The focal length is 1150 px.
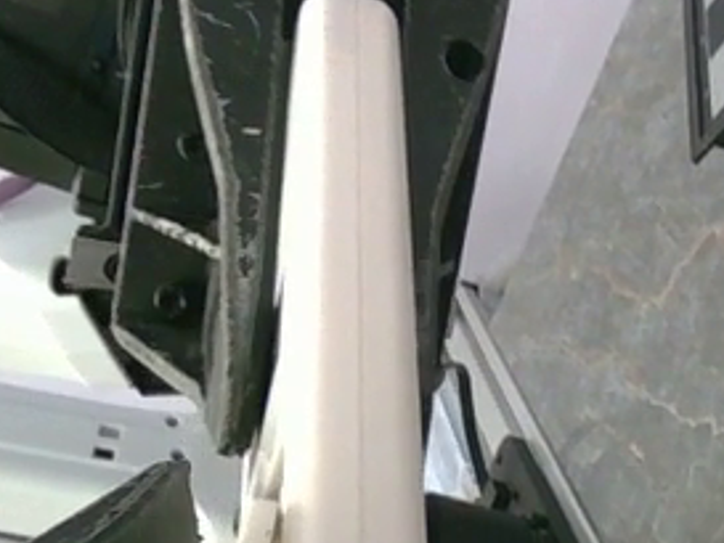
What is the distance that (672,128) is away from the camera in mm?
571

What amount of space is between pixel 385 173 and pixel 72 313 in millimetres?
233

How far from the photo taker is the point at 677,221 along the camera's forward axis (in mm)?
534

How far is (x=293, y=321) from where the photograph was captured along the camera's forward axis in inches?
5.53

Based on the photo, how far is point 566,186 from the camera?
689 mm

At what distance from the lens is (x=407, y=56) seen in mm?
206

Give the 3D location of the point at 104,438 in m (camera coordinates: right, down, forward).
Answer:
(-0.104, 0.069, 0.482)

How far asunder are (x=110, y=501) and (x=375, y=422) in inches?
1.22

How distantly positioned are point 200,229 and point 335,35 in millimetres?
53

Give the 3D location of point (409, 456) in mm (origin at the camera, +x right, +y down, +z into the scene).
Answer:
(5, 20, 121)

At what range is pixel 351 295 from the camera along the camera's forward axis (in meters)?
0.140

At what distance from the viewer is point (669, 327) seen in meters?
0.508

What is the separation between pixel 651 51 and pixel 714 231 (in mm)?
167

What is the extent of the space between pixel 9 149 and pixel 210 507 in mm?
201

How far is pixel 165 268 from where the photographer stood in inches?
8.81

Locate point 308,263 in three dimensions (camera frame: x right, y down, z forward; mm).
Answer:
(-6, -1, 146)

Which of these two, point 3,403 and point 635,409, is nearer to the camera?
point 3,403

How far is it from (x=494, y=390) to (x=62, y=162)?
1.353ft

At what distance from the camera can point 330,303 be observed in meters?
0.139
